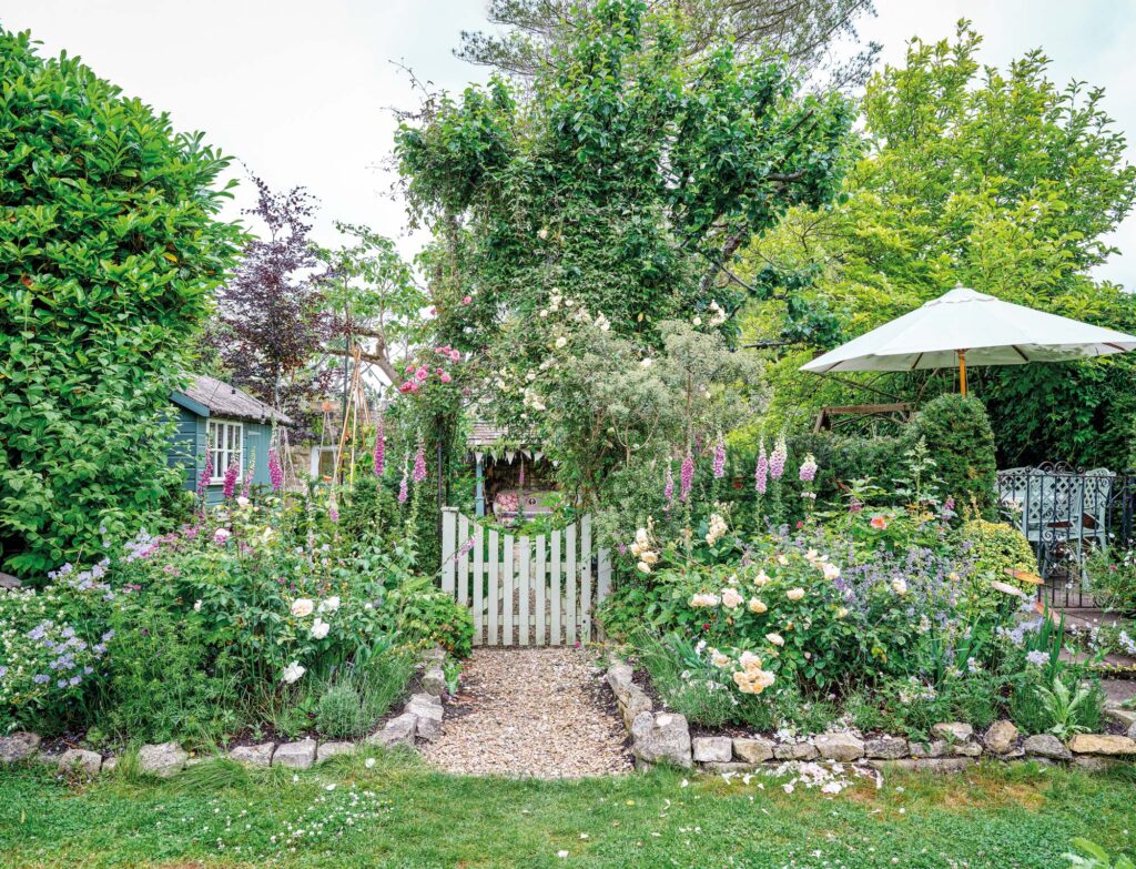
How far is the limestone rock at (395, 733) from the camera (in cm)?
324.2
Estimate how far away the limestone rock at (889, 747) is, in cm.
301.0
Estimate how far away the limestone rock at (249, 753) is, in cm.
294.1
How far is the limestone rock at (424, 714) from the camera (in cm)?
353.5
